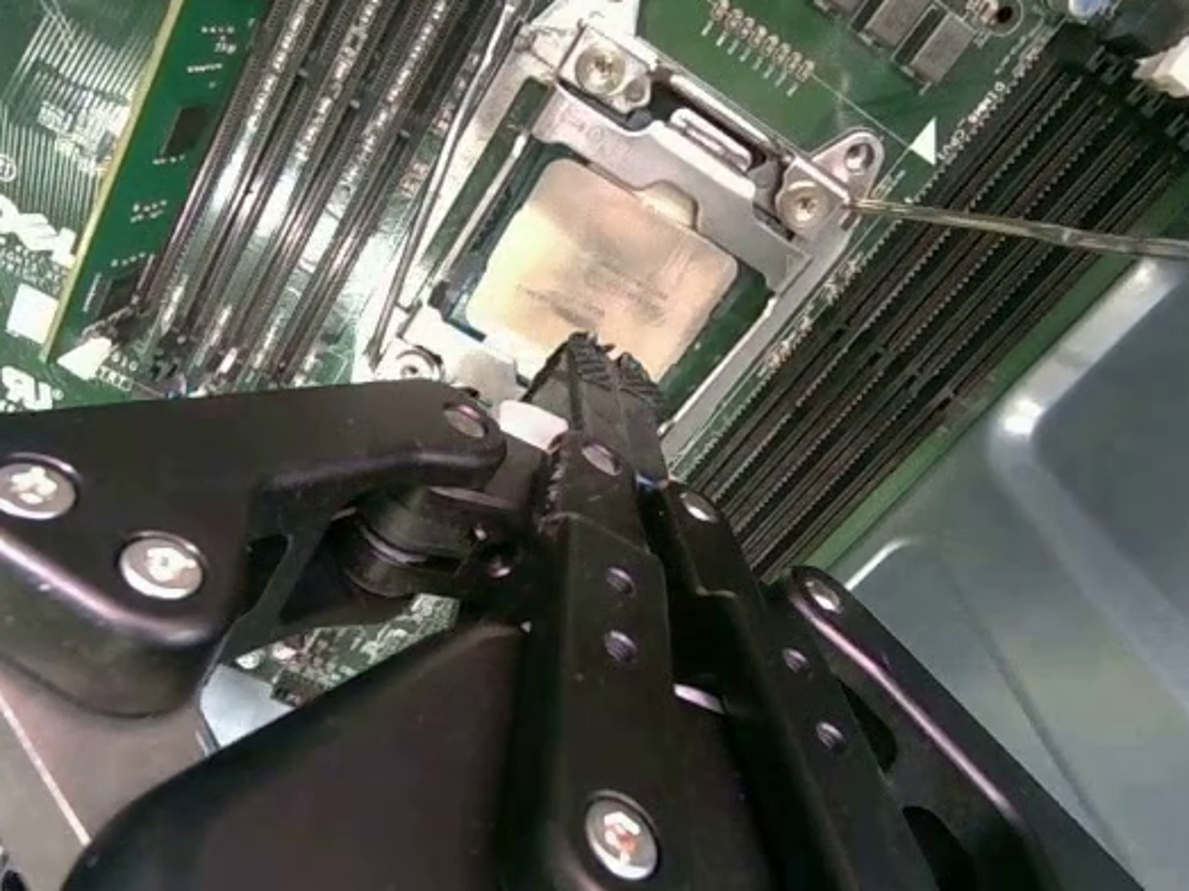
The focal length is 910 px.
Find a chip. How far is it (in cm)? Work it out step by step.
Location: (585, 260)
Edge pixels: (505, 232), (684, 348)
Span in the image = sqrt((684 - 505)^2 + (348 - 232)^2) = 213 px
Actual span: about 4.3 cm
Depth = focal length * actual span / span in the image = 910 * 4.3 / 213 = 18.4 cm
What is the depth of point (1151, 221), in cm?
17.6
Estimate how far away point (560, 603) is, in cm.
8.5
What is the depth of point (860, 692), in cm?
10.9
